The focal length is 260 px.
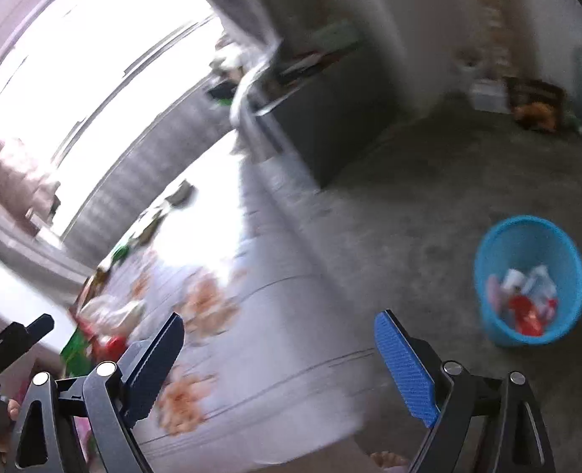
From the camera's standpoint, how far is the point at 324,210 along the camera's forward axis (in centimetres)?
102.5

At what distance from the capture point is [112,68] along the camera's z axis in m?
1.492

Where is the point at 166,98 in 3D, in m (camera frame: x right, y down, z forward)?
(-1.021, -1.175, 1.777)

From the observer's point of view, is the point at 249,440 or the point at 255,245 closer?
the point at 249,440

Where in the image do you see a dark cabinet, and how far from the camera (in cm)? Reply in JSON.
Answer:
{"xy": [332, 113], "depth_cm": 94.7}

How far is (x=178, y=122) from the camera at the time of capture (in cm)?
191.1

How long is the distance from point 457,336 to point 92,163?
8.695 ft

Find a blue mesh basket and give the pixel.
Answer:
[566,261]

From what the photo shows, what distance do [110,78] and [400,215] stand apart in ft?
7.948

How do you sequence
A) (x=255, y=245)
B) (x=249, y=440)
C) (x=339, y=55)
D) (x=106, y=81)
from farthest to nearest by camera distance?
(x=106, y=81) > (x=339, y=55) > (x=255, y=245) > (x=249, y=440)

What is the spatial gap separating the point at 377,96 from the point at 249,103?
58.1 cm

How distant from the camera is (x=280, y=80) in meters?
0.907

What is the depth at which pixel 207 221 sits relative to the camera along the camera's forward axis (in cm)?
40.9

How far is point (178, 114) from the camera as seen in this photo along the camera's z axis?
1.879 meters

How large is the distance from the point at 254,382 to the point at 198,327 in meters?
0.109

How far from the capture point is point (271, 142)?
38.60 inches

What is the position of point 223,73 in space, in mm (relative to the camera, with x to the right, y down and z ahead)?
(-417, -1044, 1381)

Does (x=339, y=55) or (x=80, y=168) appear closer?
(x=339, y=55)

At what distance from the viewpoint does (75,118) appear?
1529 mm
